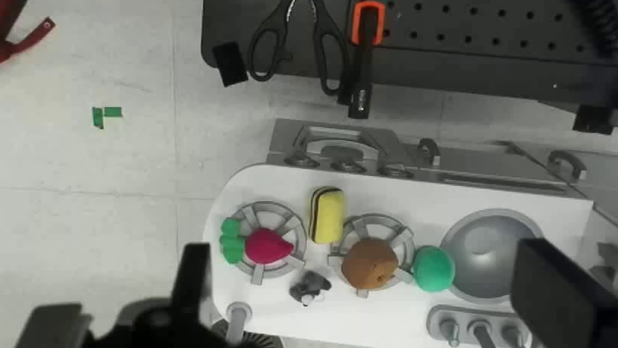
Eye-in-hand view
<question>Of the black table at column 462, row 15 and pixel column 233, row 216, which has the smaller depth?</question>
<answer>Of the black table at column 462, row 15 and pixel column 233, row 216, the lower depth value goes to the black table at column 462, row 15.</answer>
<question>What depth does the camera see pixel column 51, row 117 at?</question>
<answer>The camera is separated from pixel column 51, row 117 by 1.320 m.</answer>
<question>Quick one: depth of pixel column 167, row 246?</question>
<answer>From the viewpoint of this photo, pixel column 167, row 246 is 1.420 m away.</answer>
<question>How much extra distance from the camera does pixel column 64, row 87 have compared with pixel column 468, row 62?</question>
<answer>The offset in depth of pixel column 64, row 87 relative to pixel column 468, row 62 is 0.753 m.</answer>
